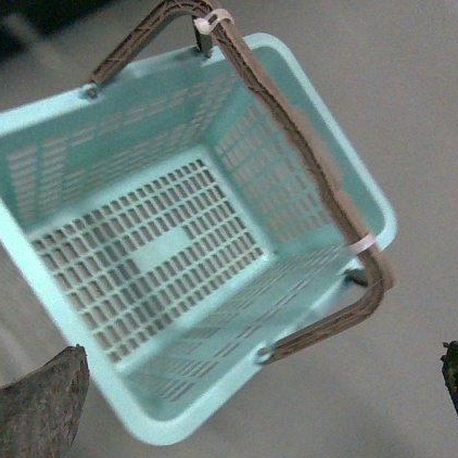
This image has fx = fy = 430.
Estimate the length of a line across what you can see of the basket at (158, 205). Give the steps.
True size ≈ 27.5 cm
Edges: (95, 70), (283, 356)
Size in the image = √((283 - 95)² + (356 - 70)²) = 342 px
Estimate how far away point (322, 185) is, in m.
0.30
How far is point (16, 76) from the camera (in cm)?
48.7
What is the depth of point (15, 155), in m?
0.35
